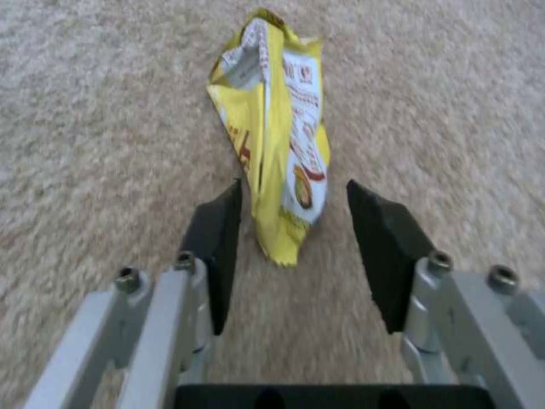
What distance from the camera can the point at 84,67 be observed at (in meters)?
0.16

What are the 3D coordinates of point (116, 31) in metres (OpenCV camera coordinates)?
(-0.098, -0.080, 0.173)

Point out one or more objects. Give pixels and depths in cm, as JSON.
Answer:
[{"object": "crumpled yellow wrapper", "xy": [279, 141], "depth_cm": 12.1}]

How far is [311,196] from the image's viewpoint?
0.13m

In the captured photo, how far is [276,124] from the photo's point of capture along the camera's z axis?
12.3cm

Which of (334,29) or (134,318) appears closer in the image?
(134,318)

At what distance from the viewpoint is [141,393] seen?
0.05m

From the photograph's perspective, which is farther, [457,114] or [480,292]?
[457,114]

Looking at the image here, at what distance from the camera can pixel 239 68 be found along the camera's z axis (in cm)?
15.0

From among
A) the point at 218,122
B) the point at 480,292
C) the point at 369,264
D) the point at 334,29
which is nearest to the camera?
the point at 480,292

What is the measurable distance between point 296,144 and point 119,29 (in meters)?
0.13

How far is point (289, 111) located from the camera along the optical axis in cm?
13.2

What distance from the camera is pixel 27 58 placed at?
154 millimetres

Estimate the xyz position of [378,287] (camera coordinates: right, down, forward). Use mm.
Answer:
(39, 23, 100)

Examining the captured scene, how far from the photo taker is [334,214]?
15.4cm

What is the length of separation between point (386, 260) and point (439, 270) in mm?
21

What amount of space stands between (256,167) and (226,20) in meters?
0.12

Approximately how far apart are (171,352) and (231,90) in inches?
4.70
